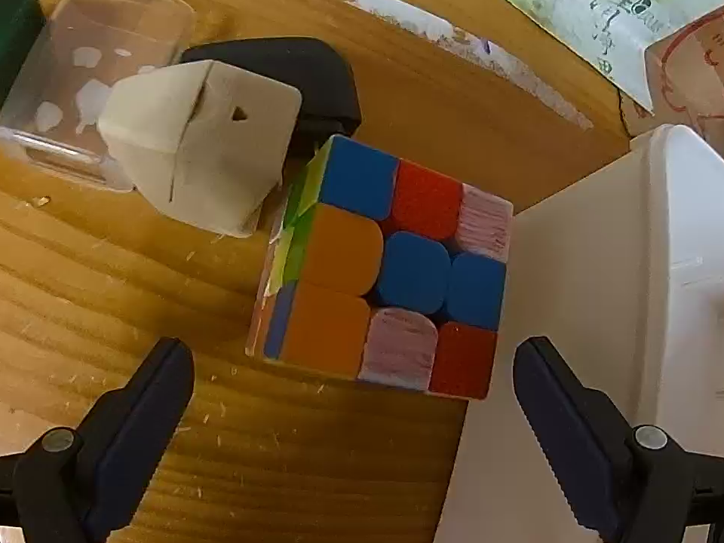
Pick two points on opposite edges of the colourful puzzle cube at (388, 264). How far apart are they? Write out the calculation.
True size ≈ 5.3 cm
Opposite edges: (364, 380), (411, 162)
Apparent size = √((411 - 364)² + (380 - 162)²) = 223 px
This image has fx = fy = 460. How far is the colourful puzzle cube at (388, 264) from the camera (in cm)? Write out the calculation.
Depth = focal length × true size / apparent size = 460 × 5.3 / 223 = 10.9 cm
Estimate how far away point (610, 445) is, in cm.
6.7
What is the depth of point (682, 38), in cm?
24.3
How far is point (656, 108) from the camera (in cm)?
25.9
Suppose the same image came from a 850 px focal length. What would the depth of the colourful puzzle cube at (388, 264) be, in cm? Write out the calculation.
Depth = focal length × true size / apparent size = 850 × 5.3 / 223 = 20.2 cm
